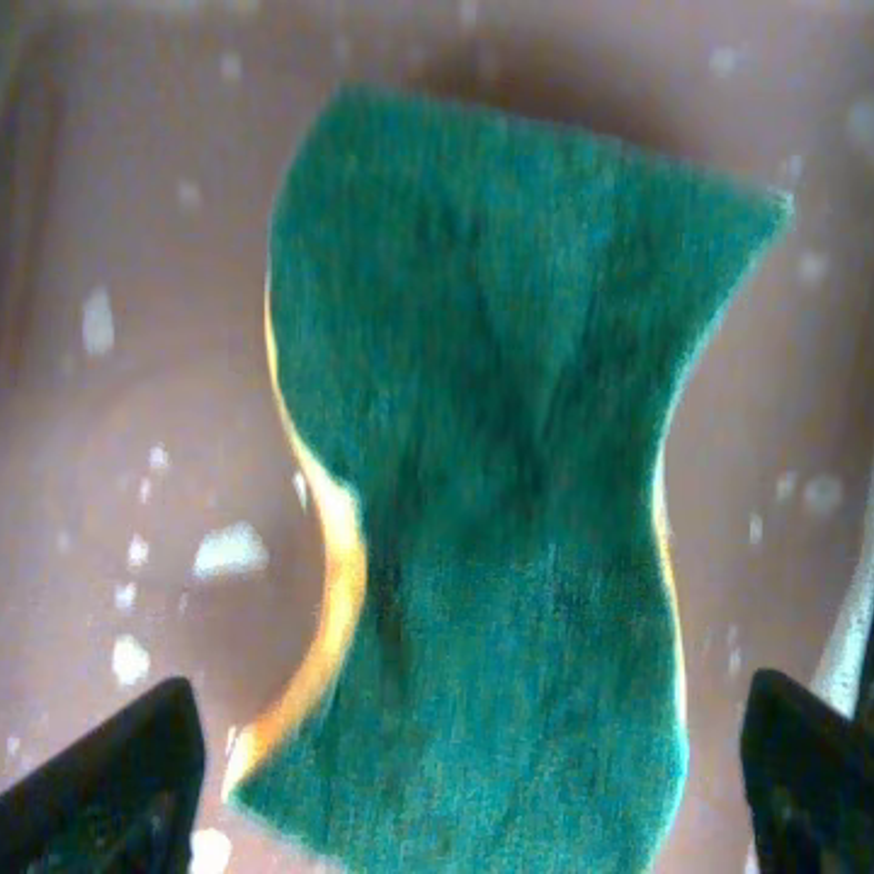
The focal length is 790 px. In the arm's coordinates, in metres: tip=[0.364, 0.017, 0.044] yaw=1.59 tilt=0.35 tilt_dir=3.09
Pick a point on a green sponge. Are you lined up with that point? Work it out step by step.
Green sponge: pixel (511, 258)
Where the gripper would land: (468, 656)
Gap right in the picture ≈ 0.005 m
Gap up in the picture ≈ 0.057 m
Picture right, in the arm's axes = (cos(yaw), sin(yaw)) = (cos(1.59), sin(1.59)) = (-0.019, 1.000)
Picture up, in the arm's axes = (-sin(yaw), cos(yaw)) = (-1.000, -0.019)
Move = gap right × picture right + gap up × picture up = 0.005 × (-0.019, 1.000) + 0.057 × (-1.000, -0.019) = (-0.057, 0.004) m
New position = tip + move = (0.364, 0.017) + (-0.057, 0.004) = (0.307, 0.021) m
Distance to move = √((-0.057)² + 0.004²) = 0.057 m
Lined up (within 0.02 m)? 0.057 ≥ 0.02, so no
